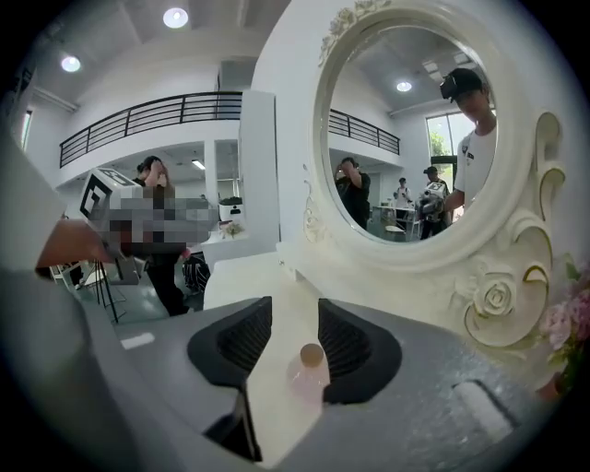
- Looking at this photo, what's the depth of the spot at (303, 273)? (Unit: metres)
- around 0.380 metres
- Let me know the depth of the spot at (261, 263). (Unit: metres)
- around 0.624 metres
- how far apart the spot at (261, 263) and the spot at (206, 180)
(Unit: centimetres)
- around 273.9 centimetres
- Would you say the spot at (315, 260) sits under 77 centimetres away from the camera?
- yep
